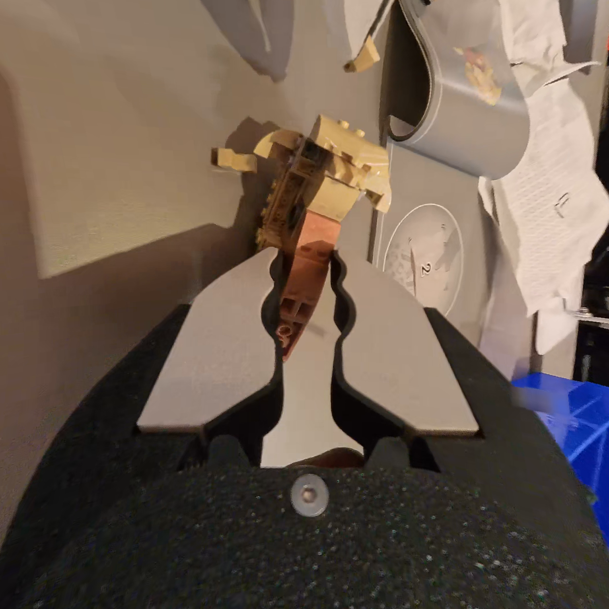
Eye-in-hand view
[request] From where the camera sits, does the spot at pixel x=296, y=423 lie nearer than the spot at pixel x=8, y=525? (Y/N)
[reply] N.
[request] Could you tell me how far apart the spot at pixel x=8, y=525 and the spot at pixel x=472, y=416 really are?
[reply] About 178 millimetres apart.
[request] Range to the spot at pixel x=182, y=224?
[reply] Estimated at 149 millimetres.
